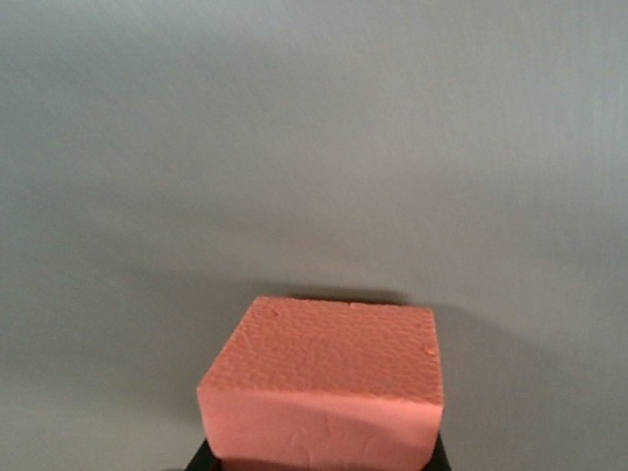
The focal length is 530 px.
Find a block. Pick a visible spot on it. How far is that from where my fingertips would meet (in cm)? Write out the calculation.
Where the fingertips would meet: at (326, 466), depth ≈ 16.4 cm
Block: at (320, 397), depth ≈ 12.3 cm
Forward = object depth − fingertip depth = 12.3 − 16.4 = -4.1 cm
Right of the fingertips ≈ 0.1 cm
Down from the fingertips ≈ -3.2 cm
Distance = √(forward² + right² + down²) = √((-4.1)² + 0.1² + (-3.2)²) = 5.2 cm
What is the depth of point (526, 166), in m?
0.167
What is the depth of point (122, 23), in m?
0.164
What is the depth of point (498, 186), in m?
0.169
